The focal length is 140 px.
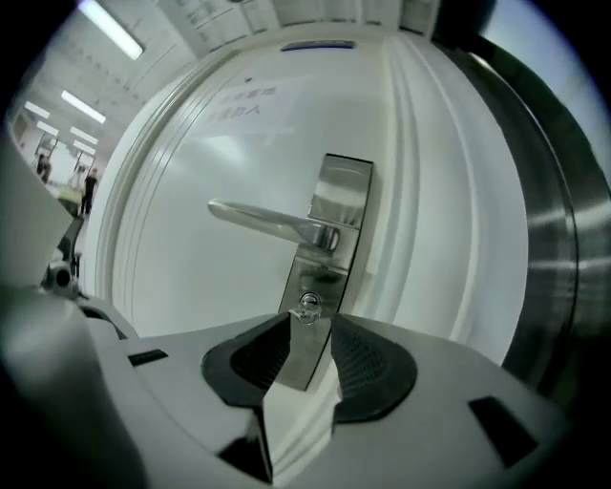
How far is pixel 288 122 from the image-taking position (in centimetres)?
21.4

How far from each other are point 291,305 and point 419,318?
13.5cm

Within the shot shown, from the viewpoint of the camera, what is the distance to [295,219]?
0.114 m

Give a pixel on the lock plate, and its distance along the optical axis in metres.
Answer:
[343, 196], 0.171 metres

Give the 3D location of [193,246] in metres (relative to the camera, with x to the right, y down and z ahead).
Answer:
(-0.192, 0.006, 0.208)

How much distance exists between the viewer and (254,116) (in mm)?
233

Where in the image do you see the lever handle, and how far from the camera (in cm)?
[267, 223], 11.8 cm

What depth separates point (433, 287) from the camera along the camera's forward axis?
0.109 meters

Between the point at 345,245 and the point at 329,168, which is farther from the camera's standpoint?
the point at 329,168

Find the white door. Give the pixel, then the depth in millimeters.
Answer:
[181, 278], 204 millimeters

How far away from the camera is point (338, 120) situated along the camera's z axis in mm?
198

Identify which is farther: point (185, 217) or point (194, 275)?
point (185, 217)

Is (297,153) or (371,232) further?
(297,153)

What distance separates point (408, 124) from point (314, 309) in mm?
278

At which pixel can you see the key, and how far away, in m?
(307,308), 0.155 m

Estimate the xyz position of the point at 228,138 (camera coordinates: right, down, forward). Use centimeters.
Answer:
(-15.9, -21.4, 23.4)

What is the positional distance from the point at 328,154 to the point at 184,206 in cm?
27.6

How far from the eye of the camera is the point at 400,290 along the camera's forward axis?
0.121 m

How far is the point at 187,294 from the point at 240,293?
4.49 inches

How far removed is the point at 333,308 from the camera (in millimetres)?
149

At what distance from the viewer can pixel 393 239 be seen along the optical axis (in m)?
0.132
